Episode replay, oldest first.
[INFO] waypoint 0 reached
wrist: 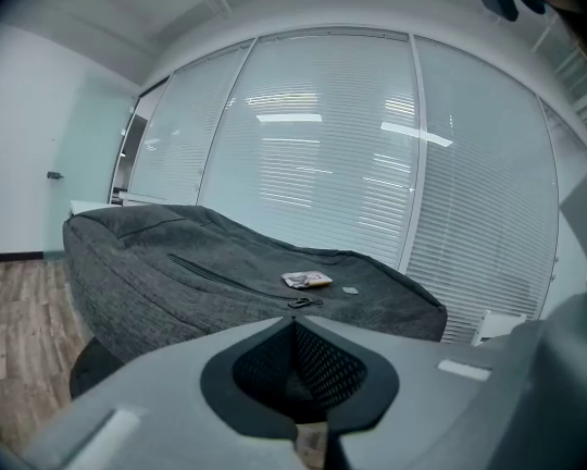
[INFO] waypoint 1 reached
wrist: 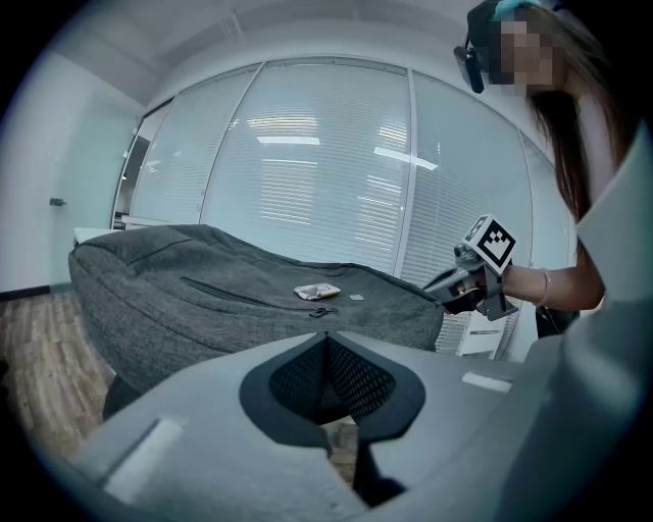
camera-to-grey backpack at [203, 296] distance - 4.3 in
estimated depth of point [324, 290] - 9.6 in
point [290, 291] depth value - 8.8 in
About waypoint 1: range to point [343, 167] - 27.1 in
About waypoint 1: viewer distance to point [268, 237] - 28.8 in
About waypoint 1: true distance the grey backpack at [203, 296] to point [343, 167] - 30.6 in
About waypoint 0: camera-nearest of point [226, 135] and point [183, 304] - point [183, 304]
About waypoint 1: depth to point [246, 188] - 28.6 in
